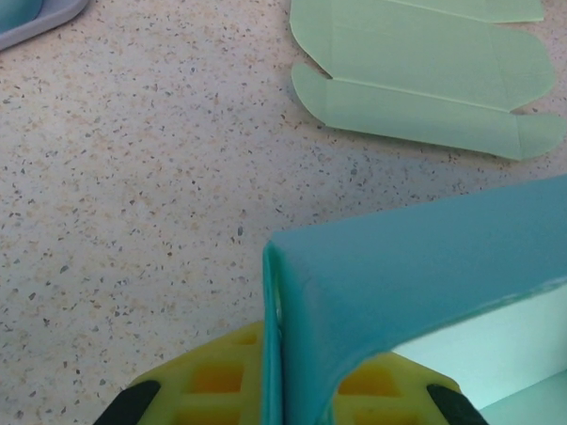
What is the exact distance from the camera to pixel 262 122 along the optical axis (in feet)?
0.801

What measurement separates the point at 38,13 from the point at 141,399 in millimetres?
274

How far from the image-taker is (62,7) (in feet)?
0.792

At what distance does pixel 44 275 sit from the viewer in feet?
0.625

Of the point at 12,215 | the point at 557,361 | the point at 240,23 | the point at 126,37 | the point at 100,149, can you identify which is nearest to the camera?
the point at 557,361

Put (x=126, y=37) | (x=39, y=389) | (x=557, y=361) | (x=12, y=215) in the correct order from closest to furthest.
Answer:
(x=557, y=361)
(x=39, y=389)
(x=12, y=215)
(x=126, y=37)

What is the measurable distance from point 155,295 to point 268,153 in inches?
4.28

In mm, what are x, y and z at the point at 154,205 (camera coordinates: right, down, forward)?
(-75, -4, 213)

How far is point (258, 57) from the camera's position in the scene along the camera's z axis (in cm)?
26.2

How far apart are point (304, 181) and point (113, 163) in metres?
0.116

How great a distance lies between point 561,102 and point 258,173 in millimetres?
264

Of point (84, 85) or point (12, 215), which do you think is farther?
point (84, 85)

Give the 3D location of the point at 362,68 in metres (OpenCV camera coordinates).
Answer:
(0.058, -0.105, 0.264)

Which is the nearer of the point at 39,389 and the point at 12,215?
the point at 39,389

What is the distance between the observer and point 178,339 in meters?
0.190

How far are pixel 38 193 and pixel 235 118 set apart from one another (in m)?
0.123

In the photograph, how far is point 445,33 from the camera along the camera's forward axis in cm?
29.9

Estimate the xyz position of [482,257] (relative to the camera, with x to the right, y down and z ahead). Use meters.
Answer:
(0.034, 0.008, 0.061)

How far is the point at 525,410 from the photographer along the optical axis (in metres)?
0.150

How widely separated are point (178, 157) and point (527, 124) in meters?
0.250

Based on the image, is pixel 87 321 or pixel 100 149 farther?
pixel 100 149

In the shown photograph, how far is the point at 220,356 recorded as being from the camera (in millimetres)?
72

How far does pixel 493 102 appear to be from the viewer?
0.895 feet
